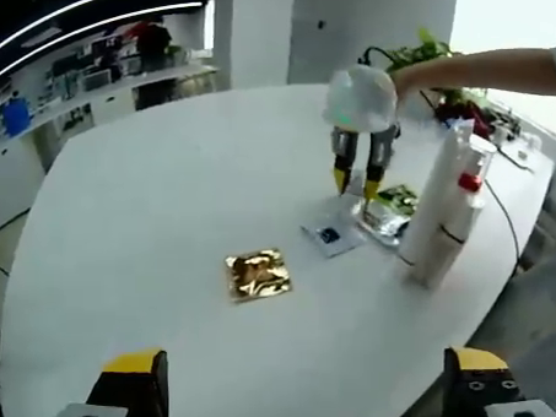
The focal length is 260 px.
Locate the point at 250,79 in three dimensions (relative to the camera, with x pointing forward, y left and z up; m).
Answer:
(2.626, 0.316, 1.441)

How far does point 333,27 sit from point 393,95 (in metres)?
3.135

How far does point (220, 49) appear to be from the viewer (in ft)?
8.076

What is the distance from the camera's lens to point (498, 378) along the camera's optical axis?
0.176 feet

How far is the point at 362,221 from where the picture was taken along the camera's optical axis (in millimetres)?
342

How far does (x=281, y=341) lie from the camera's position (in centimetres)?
21.0

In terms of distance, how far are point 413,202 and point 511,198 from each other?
34.8 centimetres

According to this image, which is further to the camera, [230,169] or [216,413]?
[230,169]

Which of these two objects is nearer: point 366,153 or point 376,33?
point 366,153

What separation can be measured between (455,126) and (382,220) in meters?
0.206

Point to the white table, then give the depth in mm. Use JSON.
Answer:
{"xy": [187, 185], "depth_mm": 419}

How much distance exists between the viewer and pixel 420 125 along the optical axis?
0.782m

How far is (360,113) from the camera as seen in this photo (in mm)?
246

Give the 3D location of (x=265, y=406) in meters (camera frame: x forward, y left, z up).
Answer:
(0.161, 0.013, -0.154)

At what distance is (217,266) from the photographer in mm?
280

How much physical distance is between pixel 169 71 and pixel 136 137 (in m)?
2.274

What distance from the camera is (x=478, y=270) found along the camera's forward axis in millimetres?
268

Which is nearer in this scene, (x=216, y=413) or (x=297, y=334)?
(x=216, y=413)
